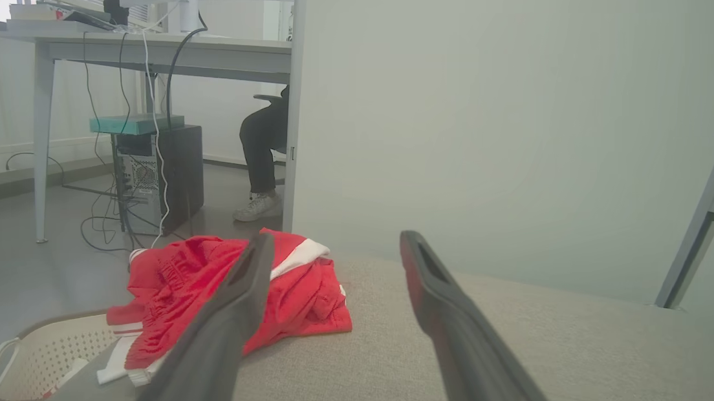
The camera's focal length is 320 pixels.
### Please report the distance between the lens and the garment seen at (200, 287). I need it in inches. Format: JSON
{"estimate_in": 11.0}

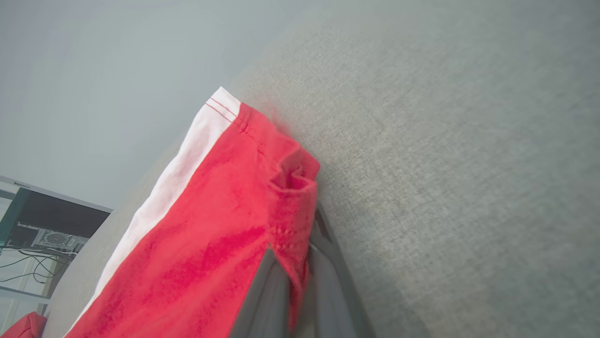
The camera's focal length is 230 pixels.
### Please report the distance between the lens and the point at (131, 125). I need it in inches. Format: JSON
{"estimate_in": 22.5}

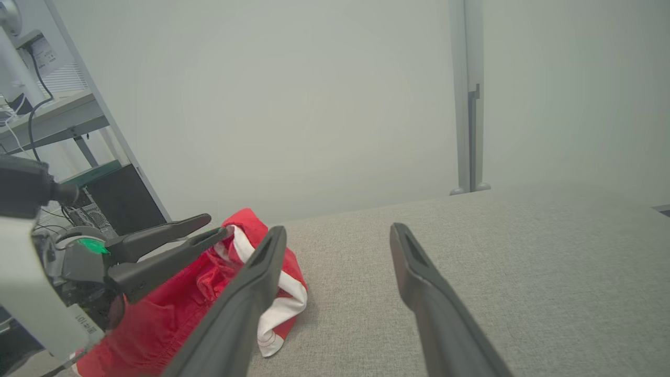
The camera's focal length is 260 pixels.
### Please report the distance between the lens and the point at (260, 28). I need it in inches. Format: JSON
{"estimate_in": 23.3}

